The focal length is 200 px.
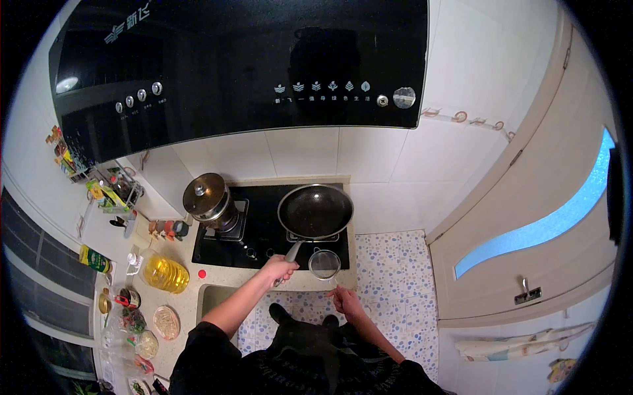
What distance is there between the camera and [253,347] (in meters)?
1.183

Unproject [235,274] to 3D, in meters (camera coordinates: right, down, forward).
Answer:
(-0.346, 0.371, 0.828)

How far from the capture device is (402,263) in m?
1.556

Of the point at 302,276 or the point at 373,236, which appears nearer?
the point at 302,276

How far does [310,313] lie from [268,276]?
1.120 meters

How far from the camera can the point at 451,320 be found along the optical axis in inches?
43.63

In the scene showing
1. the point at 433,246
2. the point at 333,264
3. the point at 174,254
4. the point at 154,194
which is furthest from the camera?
the point at 433,246

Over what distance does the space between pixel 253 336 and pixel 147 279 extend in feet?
3.240

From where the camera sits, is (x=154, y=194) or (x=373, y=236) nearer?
(x=154, y=194)

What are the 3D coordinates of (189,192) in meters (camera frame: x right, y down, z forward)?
(-0.524, -0.001, 0.763)

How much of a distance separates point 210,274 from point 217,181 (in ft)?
1.459

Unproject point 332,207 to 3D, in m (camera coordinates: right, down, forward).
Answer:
(0.084, 0.061, 0.836)

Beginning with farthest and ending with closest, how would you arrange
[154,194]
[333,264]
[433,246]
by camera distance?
1. [433,246]
2. [154,194]
3. [333,264]

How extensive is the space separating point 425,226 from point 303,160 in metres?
1.392

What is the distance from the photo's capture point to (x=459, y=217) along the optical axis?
1147 mm

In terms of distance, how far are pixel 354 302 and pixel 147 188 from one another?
0.958 meters

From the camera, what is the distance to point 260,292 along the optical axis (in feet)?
1.576

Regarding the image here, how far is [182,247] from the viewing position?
892 millimetres

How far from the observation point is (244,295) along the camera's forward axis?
1.489 feet

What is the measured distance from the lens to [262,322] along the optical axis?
133.3 cm

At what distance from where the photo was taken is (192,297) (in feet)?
2.458

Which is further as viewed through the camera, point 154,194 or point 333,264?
point 154,194

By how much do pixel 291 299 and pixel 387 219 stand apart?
1023mm
